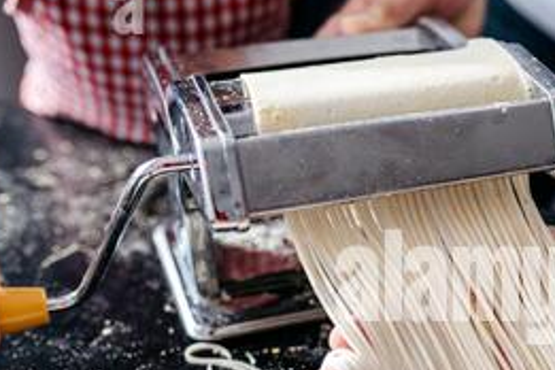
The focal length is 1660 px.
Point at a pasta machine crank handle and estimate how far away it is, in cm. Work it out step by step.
Position in the image: (37, 298)
Endpoints: (3, 332), (188, 156)
Size in the image = sqrt((188 - 3)**2 + (332 - 156)**2) = 255 px
Real size ~ 13.0 cm
Depth = focal length * real size / size in the image = 1660 * 13.0 / 255 = 84.6 cm
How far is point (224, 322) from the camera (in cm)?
92.8
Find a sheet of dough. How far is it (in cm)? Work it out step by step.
Position in the image: (385, 88)
Endpoints: (251, 101), (522, 71)
Size in the image = sqrt((522 - 251)**2 + (101 - 71)**2) = 273 px
Real size ~ 13.3 cm
Depth = focal length * real size / size in the image = 1660 * 13.3 / 273 = 80.9 cm
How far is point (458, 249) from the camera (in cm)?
84.2
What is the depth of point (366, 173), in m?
0.793
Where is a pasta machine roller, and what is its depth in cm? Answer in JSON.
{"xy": [298, 173], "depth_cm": 78.1}
